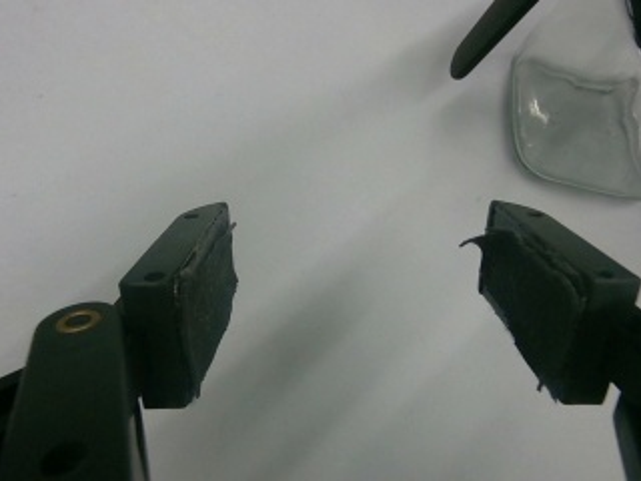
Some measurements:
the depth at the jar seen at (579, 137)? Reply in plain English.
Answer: The range from the camera to the jar seen at (579, 137) is 19.8 centimetres.
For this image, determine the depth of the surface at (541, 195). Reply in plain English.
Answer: In camera coordinates, the surface at (541, 195) has a depth of 18.6 centimetres.
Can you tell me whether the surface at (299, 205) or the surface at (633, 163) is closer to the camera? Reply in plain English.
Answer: In this photo, of the surface at (299, 205) and the surface at (633, 163), the one closer to the camera is the surface at (299, 205).
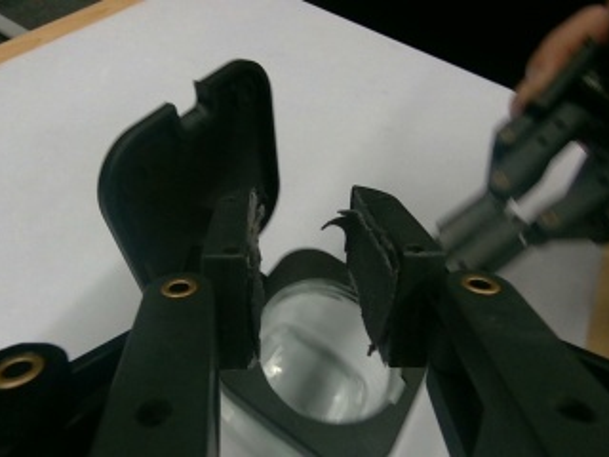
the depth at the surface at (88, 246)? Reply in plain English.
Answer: The range from the camera to the surface at (88, 246) is 25.6 centimetres.
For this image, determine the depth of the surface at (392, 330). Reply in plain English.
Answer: In camera coordinates, the surface at (392, 330) has a depth of 8.2 centimetres.
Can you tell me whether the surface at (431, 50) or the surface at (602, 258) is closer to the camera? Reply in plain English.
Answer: In this photo, of the surface at (431, 50) and the surface at (602, 258), the one closer to the camera is the surface at (602, 258).
